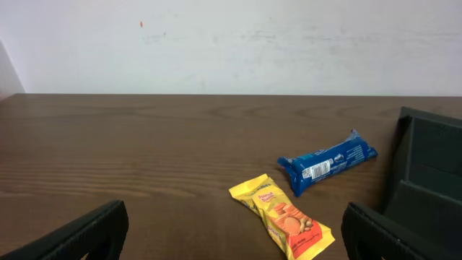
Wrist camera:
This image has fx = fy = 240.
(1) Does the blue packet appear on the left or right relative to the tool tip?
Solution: right
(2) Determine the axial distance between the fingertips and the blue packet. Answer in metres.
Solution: 0.190
